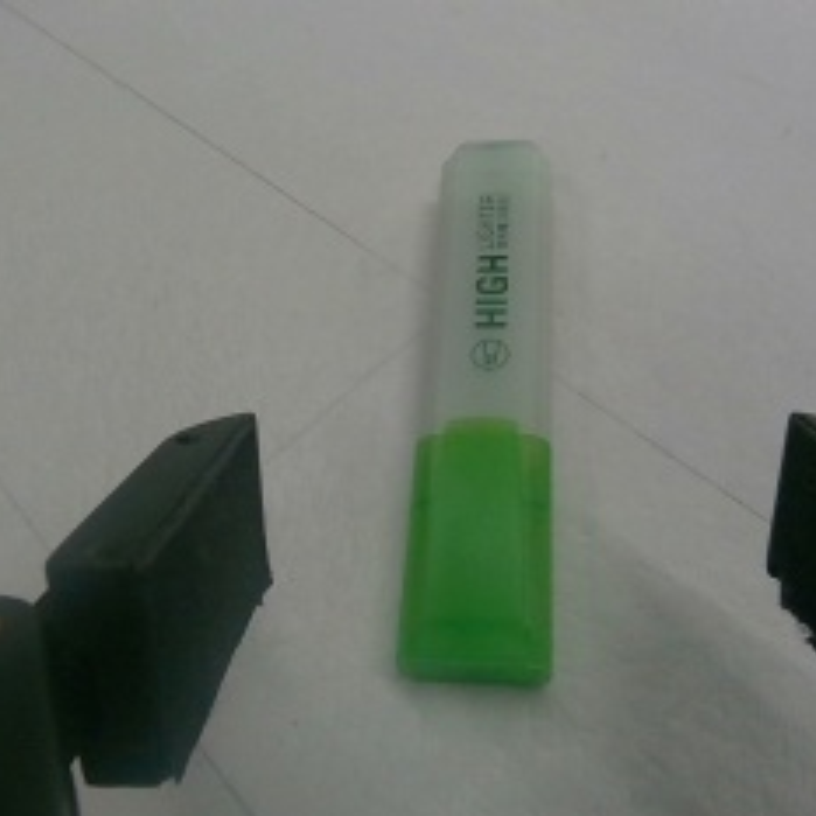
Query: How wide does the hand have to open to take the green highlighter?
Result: Best guess: 2.1 centimetres.
